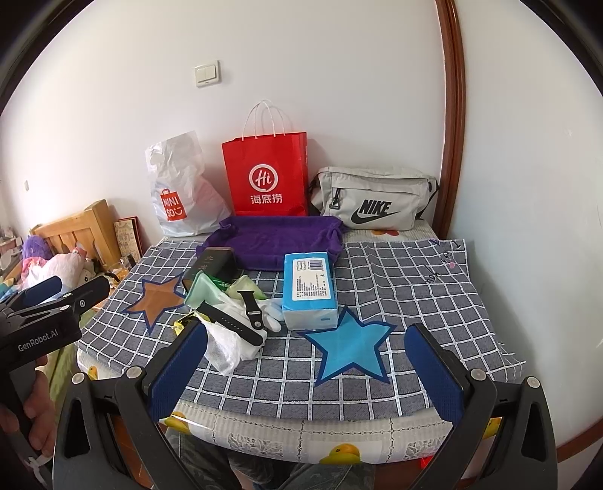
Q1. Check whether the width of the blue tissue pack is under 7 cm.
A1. no

